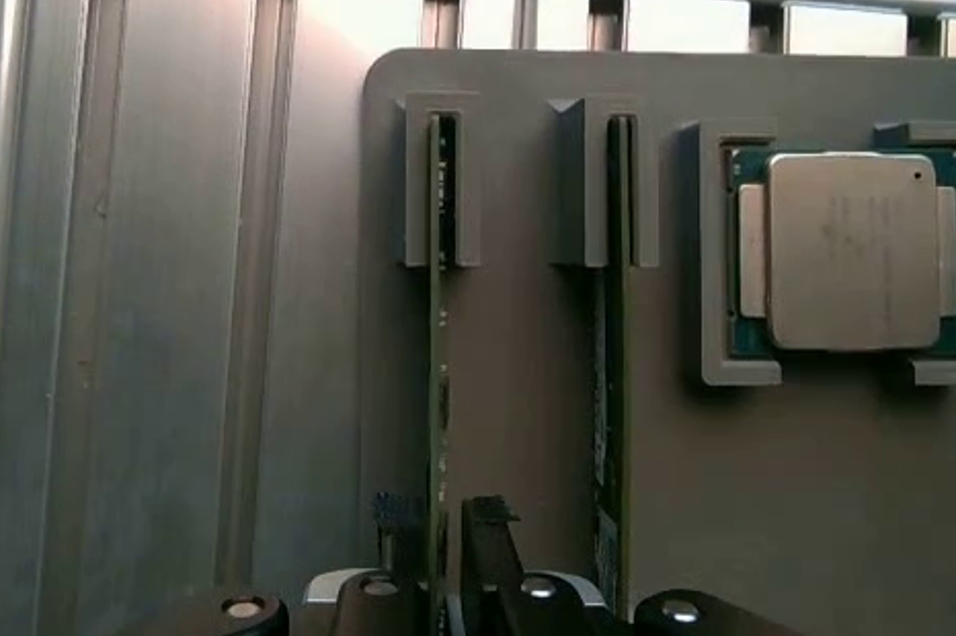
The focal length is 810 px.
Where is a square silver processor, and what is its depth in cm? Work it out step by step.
Position in the image: (850, 216)
Endpoints: (852, 152), (855, 349)
Apparent size = sqrt((855 - 852)**2 + (349 - 152)**2) = 197 px
Real size ~ 4.2 cm
Distance = focal length * real size / apparent size = 810 * 4.2 / 197 = 17.3 cm
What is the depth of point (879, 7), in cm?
19.9
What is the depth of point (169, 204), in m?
0.190
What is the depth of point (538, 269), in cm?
18.5
